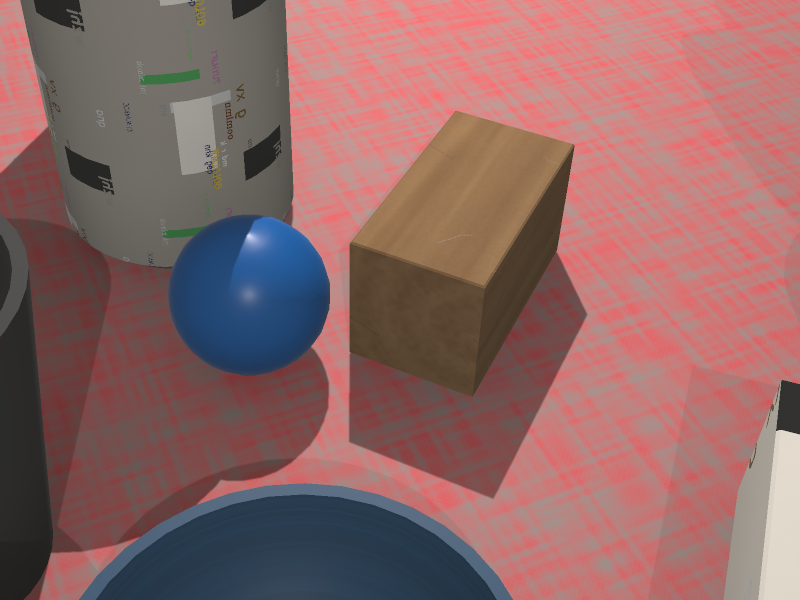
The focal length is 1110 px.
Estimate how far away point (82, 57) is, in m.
0.281
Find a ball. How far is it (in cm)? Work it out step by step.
Location: (249, 294)
Edge pixels: (168, 294), (329, 294)
Size in pixels = 329 − 168 = 161 px
Real size ≈ 4.1 cm
Depth = focal length × real size ÷ size in pixels = 1110 × 4.1 ÷ 161 = 28.3 cm
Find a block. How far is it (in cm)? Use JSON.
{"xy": [457, 250], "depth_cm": 28.2}
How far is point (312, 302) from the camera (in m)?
0.283
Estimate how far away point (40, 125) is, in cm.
38.7
